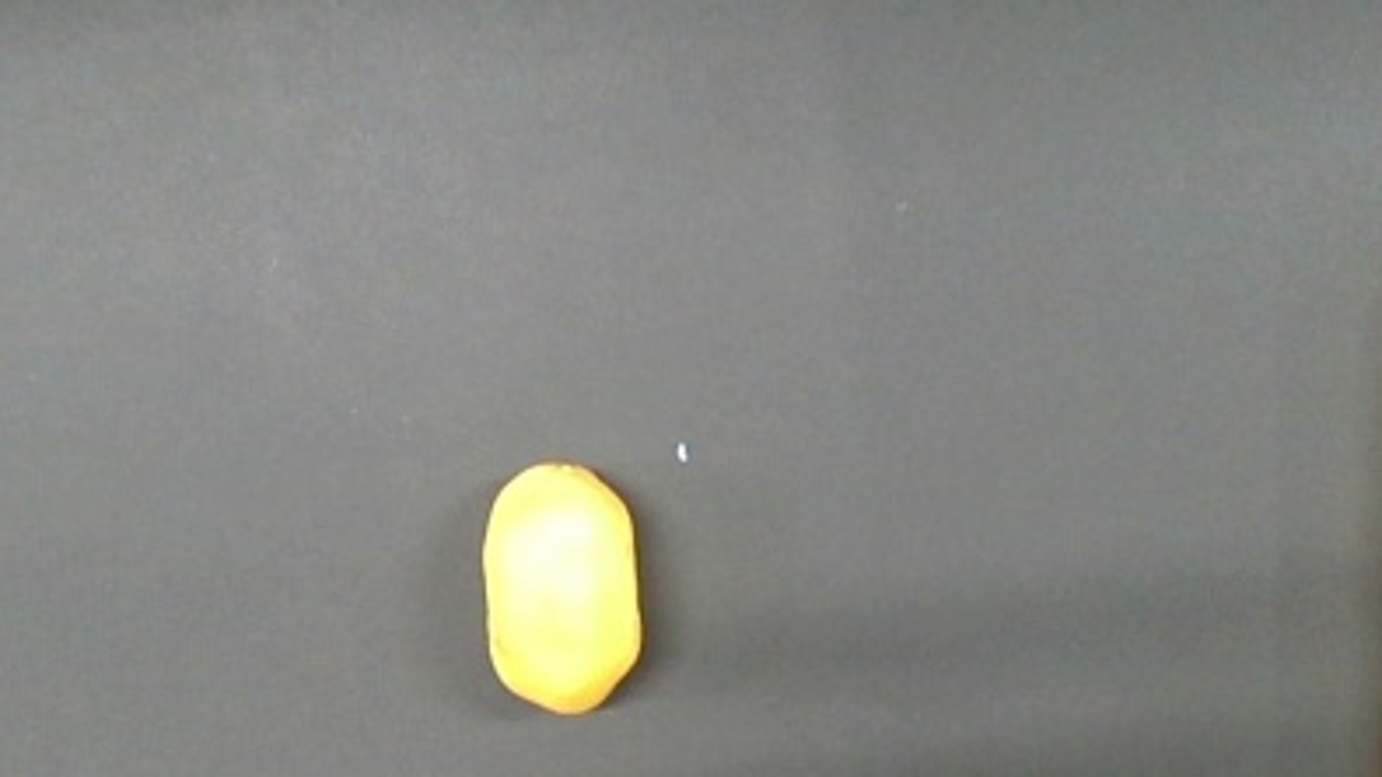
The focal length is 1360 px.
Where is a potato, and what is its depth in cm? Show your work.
Position in the image: (565, 589)
Opposite edges: (556, 462), (569, 714)
Apparent size = sqrt((569 - 556)^2 + (714 - 462)^2) = 252 px
Physical size: about 9.2 cm
Depth = focal length * physical size / apparent size = 1360 * 9.2 / 252 = 49.7 cm
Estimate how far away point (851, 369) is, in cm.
51.7
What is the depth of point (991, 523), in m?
0.525
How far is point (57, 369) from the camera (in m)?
0.524
